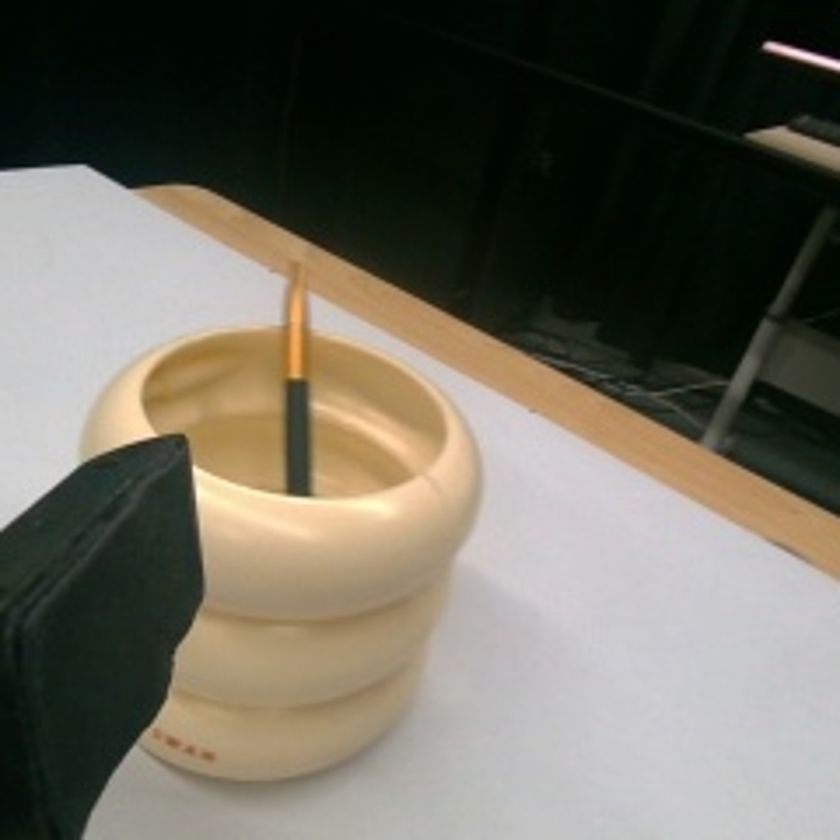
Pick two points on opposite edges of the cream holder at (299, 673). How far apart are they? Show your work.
Real size ≈ 12.6 cm
Opposite edges: (253, 329), (345, 757)
Size in pixels = √((345 - 253)² + (757 - 329)²) = 438 px
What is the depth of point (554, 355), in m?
2.128
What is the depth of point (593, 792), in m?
0.239
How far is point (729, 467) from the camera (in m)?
0.473
